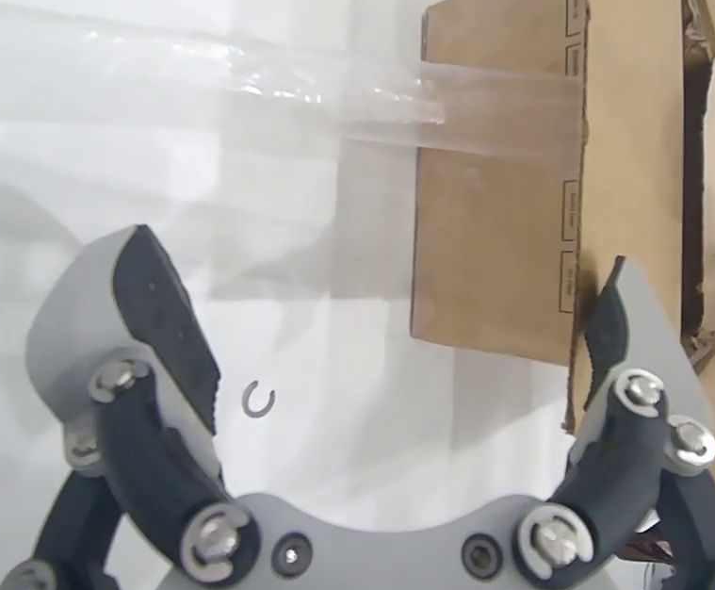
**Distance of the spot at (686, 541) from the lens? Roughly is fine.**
7 centimetres

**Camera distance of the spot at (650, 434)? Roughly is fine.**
7 centimetres

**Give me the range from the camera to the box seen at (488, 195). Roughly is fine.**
26 centimetres

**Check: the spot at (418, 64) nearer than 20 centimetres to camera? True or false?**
False

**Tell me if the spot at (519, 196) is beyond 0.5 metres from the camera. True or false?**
False

